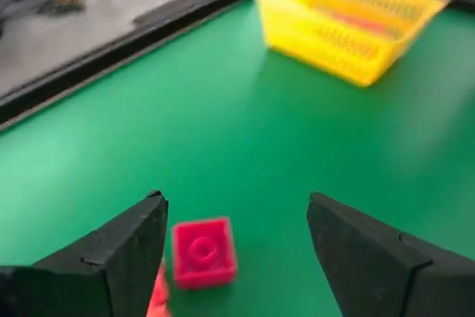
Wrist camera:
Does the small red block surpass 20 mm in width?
Yes
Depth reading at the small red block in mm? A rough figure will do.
180 mm
